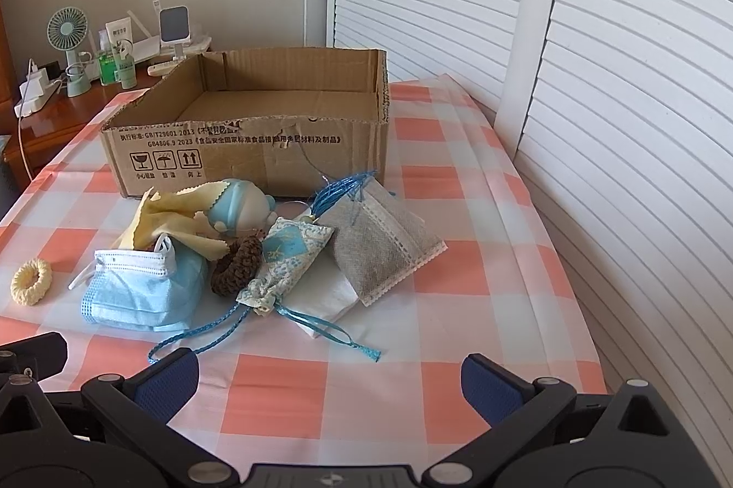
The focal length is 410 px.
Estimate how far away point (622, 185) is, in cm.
33.0
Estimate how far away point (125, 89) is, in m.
0.735
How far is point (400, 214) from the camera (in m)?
0.276
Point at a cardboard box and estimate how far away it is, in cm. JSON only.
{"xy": [240, 95], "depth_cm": 51.2}
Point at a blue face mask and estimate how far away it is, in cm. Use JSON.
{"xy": [139, 290], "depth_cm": 24.8}
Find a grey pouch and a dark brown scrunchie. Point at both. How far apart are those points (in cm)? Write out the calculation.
Grey pouch: at (379, 243), depth ≈ 26.8 cm
Dark brown scrunchie: at (234, 271), depth ≈ 25.3 cm
Difference in the image plane ≈ 9.5 cm
Depth difference = 26.8 - 25.3 = 1.5 cm
Total distance = √(difference in the image plane² + depth difference²) = √(9.5² + 1.5²) = 9.6 cm
